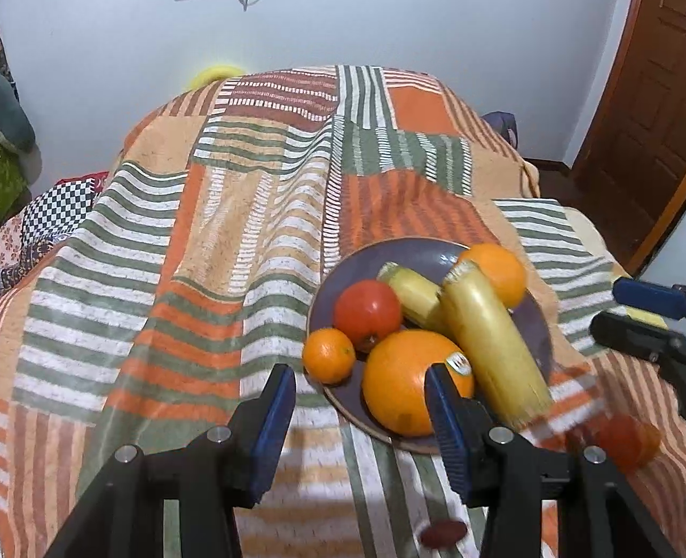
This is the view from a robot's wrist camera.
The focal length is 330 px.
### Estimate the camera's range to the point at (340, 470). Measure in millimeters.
About 173 millimeters.

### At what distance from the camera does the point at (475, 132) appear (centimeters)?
Approximately 51.8 centimeters.

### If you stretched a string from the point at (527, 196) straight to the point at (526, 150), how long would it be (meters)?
Roughly 1.531 meters.

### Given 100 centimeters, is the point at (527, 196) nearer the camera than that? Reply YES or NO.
YES

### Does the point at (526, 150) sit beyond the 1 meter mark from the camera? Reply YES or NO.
YES

